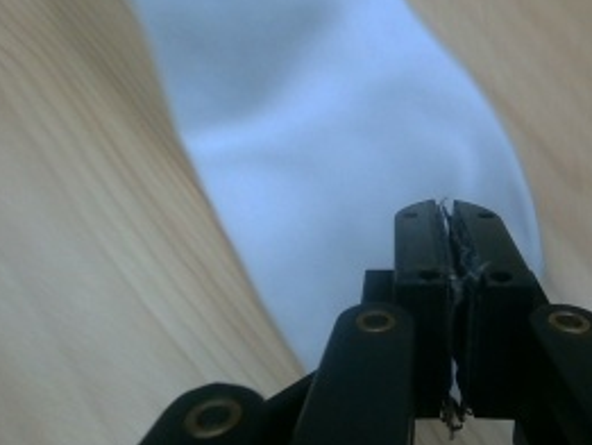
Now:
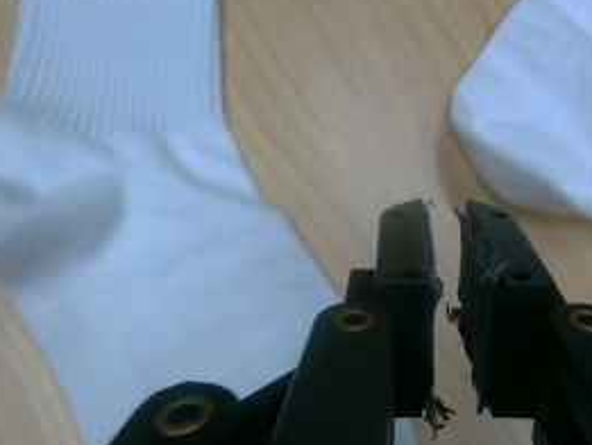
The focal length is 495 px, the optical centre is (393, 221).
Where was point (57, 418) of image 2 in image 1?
[42, 114]
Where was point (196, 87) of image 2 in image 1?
out of view
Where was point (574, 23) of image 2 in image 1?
out of view
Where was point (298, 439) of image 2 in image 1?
on the gripper
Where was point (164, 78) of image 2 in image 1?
out of view
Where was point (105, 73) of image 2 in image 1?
out of view
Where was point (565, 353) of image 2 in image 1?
on the gripper
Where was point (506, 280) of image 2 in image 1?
on the gripper
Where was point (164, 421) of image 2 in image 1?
on the gripper
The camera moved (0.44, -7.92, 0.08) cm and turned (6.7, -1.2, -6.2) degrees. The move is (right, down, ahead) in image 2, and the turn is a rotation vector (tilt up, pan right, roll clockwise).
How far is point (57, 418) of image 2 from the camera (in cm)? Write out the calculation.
Match in image 1: (42, 114)
Lens distortion: small
Without the rotation = (42, 114) rotated by (-6.7, 1.2, 6.2) degrees = (75, 139)
Shift in y = 139 - 418 = -279 px
Pixels from centre = 139 - 221 = -82 px
Depth = (focal length * move down - pixels from centre * move ahead) / shift = (495 * (-7.92) - (-82) * 0.08) / (-279) = (-3920.4 - (-6.56)) / (-279) = -3913.84 / (-279) = 14.0 cm
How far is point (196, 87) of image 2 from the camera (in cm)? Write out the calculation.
Match in image 1: out of view, so can't triangulate
Depth by eye: about 18.2 cm
